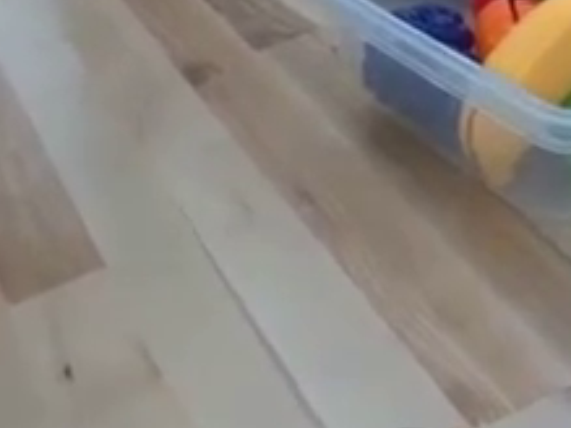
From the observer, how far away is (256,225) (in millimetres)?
384

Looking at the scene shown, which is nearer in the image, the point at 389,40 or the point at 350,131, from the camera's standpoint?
the point at 389,40

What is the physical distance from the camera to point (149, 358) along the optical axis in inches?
13.00

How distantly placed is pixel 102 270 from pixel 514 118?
17.7 cm

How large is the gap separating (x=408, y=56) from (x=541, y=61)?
50 millimetres

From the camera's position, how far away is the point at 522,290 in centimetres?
34.5

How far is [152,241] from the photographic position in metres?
0.382

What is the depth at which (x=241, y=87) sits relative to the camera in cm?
46.7

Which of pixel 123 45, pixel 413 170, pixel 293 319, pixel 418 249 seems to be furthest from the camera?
pixel 123 45

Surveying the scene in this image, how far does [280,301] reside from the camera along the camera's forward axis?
349 millimetres

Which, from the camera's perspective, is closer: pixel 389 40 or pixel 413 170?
pixel 389 40

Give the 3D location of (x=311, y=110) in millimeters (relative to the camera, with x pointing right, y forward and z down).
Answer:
(11, 444, -51)

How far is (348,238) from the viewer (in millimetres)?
373

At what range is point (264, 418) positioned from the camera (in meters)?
0.306

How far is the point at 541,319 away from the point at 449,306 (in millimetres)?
33

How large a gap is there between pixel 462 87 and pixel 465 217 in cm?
6.2

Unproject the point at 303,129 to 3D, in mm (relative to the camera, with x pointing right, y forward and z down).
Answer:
(7, 434, -41)

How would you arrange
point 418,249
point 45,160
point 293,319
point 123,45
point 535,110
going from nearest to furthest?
1. point 535,110
2. point 293,319
3. point 418,249
4. point 45,160
5. point 123,45

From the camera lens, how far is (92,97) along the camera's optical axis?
18.67 inches

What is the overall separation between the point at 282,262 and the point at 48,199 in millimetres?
127

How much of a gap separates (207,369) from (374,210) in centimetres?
10.9

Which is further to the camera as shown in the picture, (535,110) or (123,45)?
(123,45)

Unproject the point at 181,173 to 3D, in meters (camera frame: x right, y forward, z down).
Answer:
(-0.052, 0.416, -0.019)
